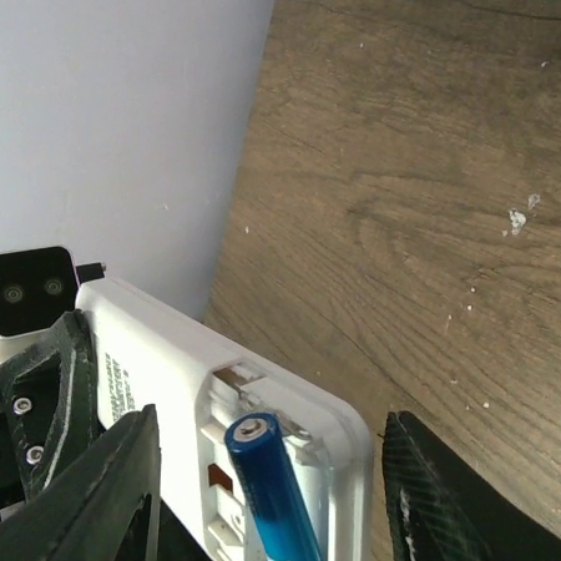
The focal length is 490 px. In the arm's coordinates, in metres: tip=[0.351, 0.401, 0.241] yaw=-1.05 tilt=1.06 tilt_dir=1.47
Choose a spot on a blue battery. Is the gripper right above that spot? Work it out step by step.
Blue battery: pixel (253, 438)
Spot straight below the gripper: (291, 439)
Offset right in the picture ≈ 0.006 m (measured parallel to the ground, though from here the point appears left of the landing spot)
Offset up in the picture ≈ 0.003 m
Picture right, in the arm's axes = (cos(yaw), sin(yaw)) = (cos(-1.05), sin(-1.05)) = (0.498, -0.867)
Picture up, in the arm's axes = (-sin(yaw), cos(yaw)) = (0.867, 0.498)
Move = offset right × picture right + offset up × picture up = 0.006 × (0.498, -0.867) + 0.003 × (0.867, 0.498) = (0.006, -0.004) m
Goal = tip + move = (0.351, 0.401) + (0.006, -0.004) = (0.357, 0.397) m
Distance to move = √(0.006² + (-0.004)²) = 0.007 m
Lined up (within 0.02 m)? 0.007 < 0.02, so yes
